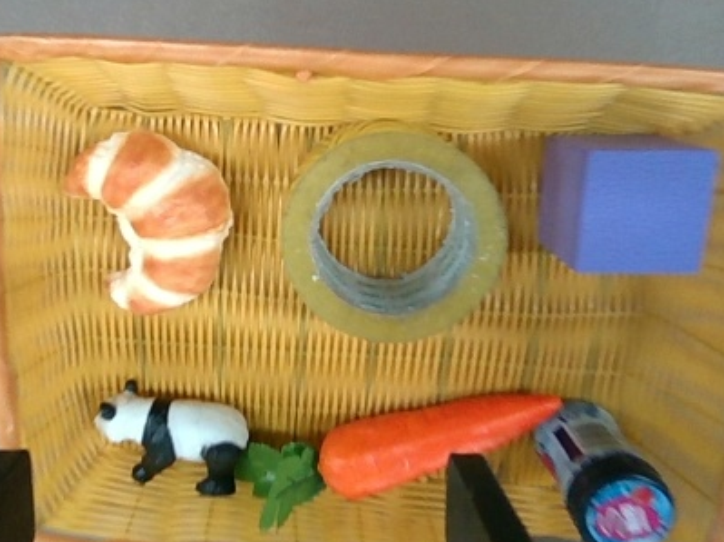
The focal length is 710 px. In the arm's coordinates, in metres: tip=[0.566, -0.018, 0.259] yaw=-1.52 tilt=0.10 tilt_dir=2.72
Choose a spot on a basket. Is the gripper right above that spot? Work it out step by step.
Basket: at (674, 352)
Spot straight below the gripper: (284, 260)
Gap right in the picture ≈ 0.220 m
Gap up in the picture ≈ -0.052 m
Picture right, in the arm's axes = (cos(yaw), sin(yaw)) = (cos(-1.52), sin(-1.52)) = (0.051, -0.999)
Picture up, in the arm's axes = (-sin(yaw), cos(yaw)) = (0.999, 0.051)
Move = gap right × picture right + gap up × picture up = 0.220 × (0.051, -0.999) + (-0.052) × (0.999, 0.051) = (-0.041, -0.222) m
Target = tip + move = (0.566, -0.018) + (-0.041, -0.222) = (0.525, -0.240) m
Distance to move = √((-0.041)² + (-0.222)²) = 0.226 m
Lined up (within 0.02 m)? 0.226 ≥ 0.02, so no
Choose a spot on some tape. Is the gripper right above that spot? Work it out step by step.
Tape: at (409, 307)
Spot straight below the gripper: (284, 260)
Gap right in the picture ≈ 0.066 m
Gap up in the picture ≈ -0.016 m
Picture right, in the arm's axes = (cos(yaw), sin(yaw)) = (cos(-1.52), sin(-1.52)) = (0.051, -0.999)
Picture up, in the arm's axes = (-sin(yaw), cos(yaw)) = (0.999, 0.051)
Move = gap right × picture right + gap up × picture up = 0.066 × (0.051, -0.999) + (-0.016) × (0.999, 0.051) = (-0.013, -0.067) m
Target = tip + move = (0.566, -0.018) + (-0.013, -0.067) = (0.553, -0.085) m
Distance to move = √((-0.013)² + (-0.067)²) = 0.068 m
Lined up (within 0.02 m)? 0.068 ≥ 0.02, so no
